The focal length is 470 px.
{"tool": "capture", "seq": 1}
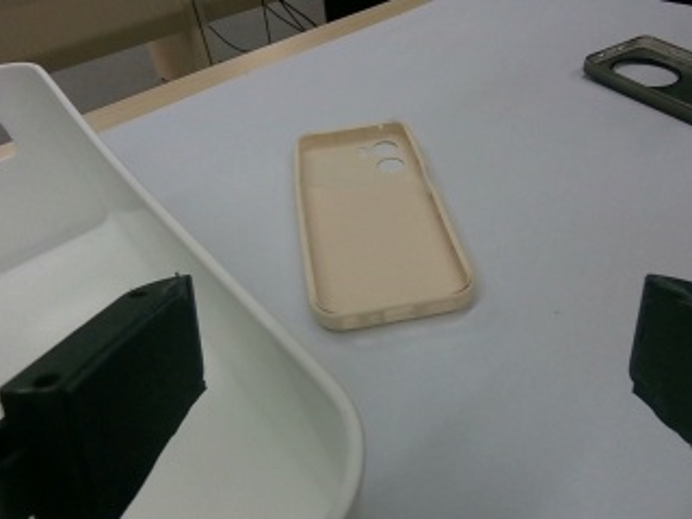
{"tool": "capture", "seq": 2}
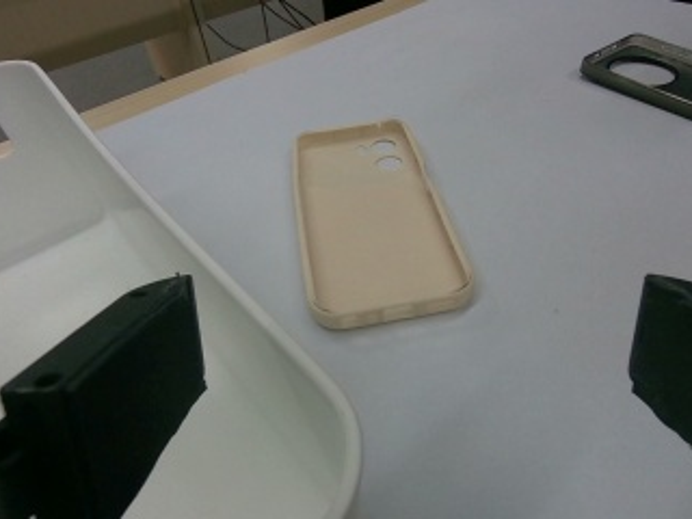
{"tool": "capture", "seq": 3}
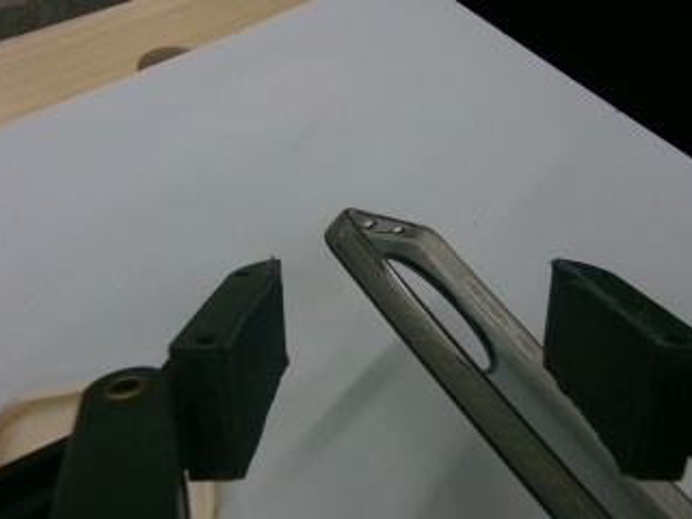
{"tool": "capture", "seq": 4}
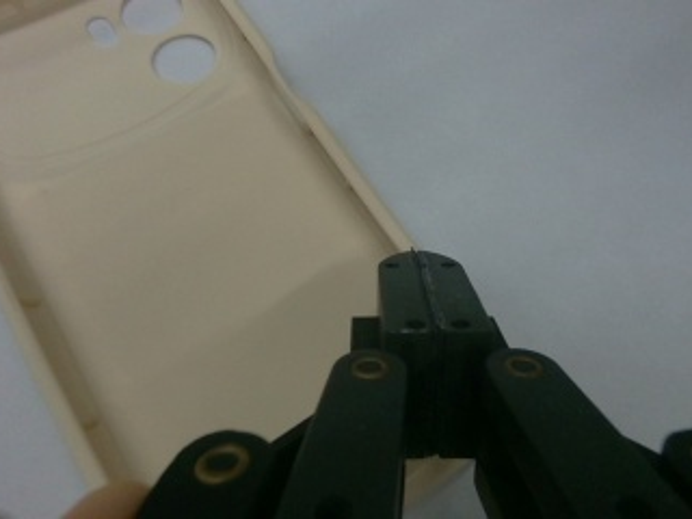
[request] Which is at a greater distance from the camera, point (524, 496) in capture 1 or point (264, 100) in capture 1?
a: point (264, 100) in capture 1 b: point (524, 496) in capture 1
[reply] a
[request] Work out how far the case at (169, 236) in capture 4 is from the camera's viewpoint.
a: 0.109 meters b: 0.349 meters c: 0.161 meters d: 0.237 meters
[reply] a
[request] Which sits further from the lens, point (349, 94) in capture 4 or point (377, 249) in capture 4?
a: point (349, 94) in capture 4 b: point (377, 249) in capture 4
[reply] a
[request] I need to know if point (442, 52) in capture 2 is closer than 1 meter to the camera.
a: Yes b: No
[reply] a
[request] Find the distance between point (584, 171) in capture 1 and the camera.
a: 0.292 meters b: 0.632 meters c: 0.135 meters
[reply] a
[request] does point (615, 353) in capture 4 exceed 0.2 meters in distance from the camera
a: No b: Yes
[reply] a
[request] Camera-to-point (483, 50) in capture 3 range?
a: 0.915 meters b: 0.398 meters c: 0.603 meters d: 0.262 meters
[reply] b
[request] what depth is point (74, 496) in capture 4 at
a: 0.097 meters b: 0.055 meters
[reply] a
